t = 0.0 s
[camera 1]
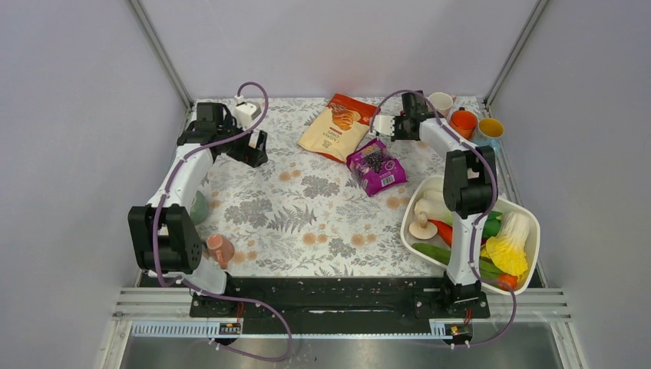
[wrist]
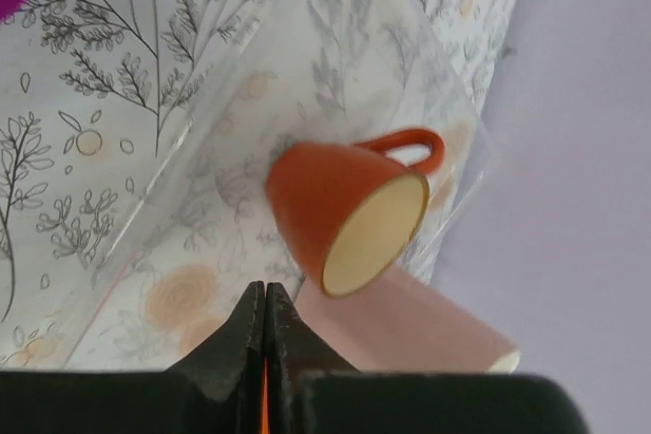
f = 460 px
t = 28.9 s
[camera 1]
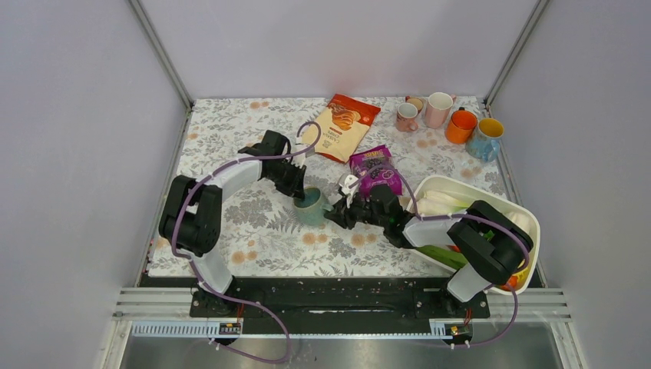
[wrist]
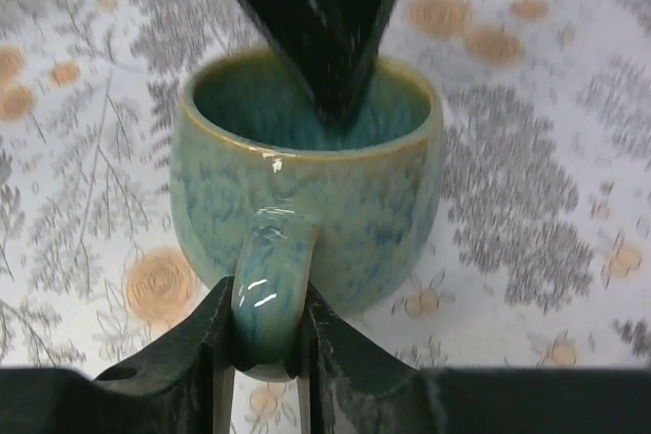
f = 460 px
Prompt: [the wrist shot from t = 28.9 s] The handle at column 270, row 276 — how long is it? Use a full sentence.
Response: Physically, the handle at column 270, row 276 is about 5.1 cm in length.

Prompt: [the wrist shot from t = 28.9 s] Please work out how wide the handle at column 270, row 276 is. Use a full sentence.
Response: The handle at column 270, row 276 is roughly 1.9 cm across.

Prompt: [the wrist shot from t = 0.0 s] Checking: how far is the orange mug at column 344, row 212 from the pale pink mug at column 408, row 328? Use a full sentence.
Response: Going straight from the orange mug at column 344, row 212 to the pale pink mug at column 408, row 328 covers 9.1 cm.

